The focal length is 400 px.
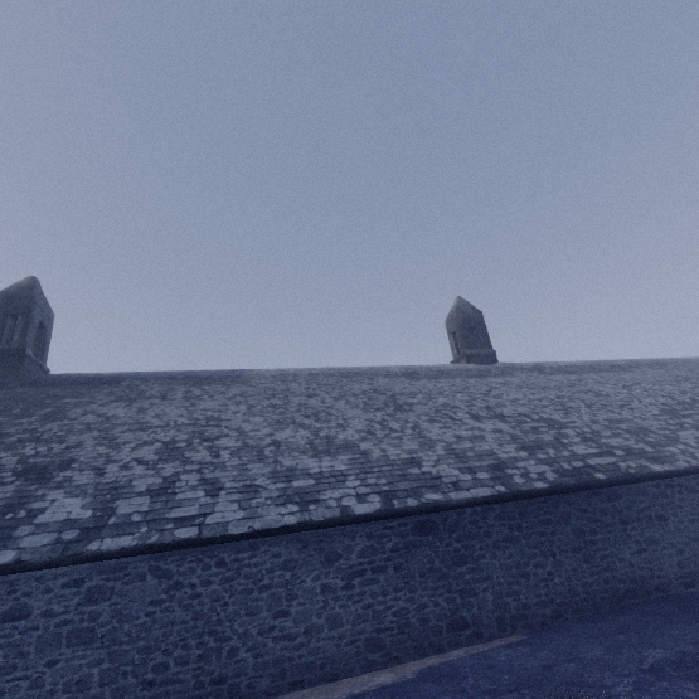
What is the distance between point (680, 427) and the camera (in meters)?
14.3

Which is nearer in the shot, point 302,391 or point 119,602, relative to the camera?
point 119,602

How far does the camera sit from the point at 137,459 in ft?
33.6

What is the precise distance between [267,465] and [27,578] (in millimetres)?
4914

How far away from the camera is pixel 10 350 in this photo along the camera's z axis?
14.0 meters

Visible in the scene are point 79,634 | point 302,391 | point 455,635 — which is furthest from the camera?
point 302,391

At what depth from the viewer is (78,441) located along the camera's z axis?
1081 centimetres

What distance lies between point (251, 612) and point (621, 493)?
997 centimetres

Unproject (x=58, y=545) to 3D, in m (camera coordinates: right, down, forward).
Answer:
(-5.38, 3.67, 7.52)

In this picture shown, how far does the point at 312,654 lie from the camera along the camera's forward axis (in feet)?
25.2

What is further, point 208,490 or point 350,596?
point 208,490

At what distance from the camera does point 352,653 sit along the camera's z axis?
7.84 meters

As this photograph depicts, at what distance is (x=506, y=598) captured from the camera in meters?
8.95

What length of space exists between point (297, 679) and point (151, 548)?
369cm

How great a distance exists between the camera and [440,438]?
12.2m

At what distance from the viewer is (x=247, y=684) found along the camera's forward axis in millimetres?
7264

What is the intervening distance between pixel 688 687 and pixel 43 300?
66.5ft

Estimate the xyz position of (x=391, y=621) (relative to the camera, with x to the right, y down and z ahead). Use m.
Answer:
(0.87, 5.67, 8.22)

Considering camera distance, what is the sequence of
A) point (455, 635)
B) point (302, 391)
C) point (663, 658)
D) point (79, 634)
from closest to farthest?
1. point (663, 658)
2. point (79, 634)
3. point (455, 635)
4. point (302, 391)

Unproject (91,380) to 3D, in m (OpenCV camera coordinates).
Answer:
(-9.13, 1.17, 14.49)

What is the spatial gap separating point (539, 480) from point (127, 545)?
31.7ft

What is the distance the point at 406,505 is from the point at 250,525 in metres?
3.47

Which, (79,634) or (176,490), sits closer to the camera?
(79,634)
